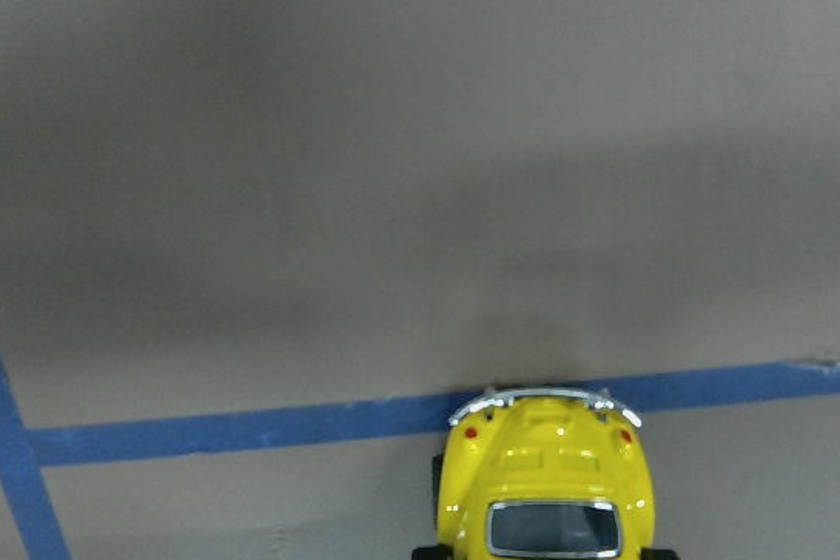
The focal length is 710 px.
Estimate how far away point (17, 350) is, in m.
0.157
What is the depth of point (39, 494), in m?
0.170
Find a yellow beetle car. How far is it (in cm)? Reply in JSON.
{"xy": [541, 486], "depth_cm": 13.9}
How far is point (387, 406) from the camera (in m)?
0.167
